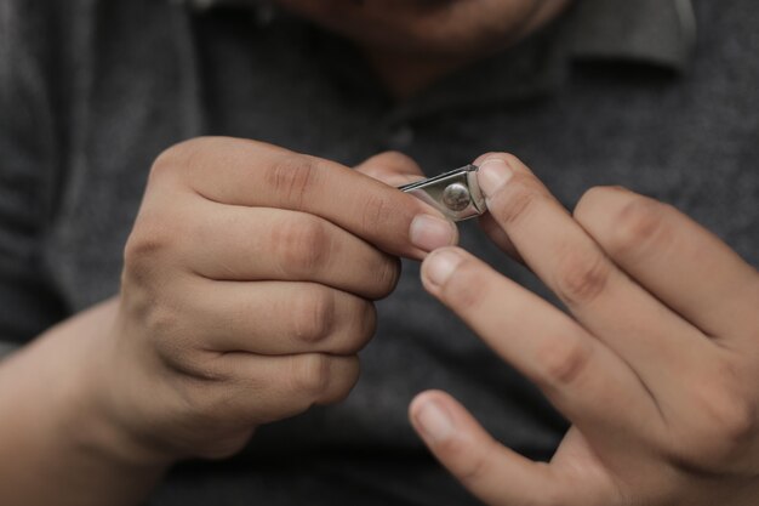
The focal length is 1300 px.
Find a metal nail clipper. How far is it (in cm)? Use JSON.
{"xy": [451, 193], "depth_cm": 35.0}
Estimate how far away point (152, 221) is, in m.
0.37
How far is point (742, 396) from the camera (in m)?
0.33
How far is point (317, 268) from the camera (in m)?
0.36
